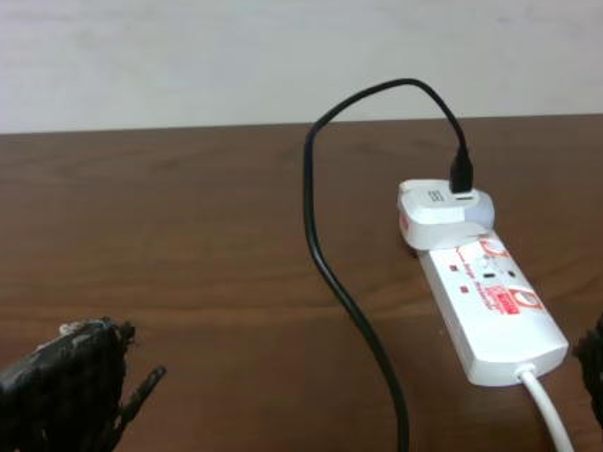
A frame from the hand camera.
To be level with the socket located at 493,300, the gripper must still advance 0.179m.
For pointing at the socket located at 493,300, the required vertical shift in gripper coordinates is down.
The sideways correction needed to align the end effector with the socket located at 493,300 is 0.097m to the right.
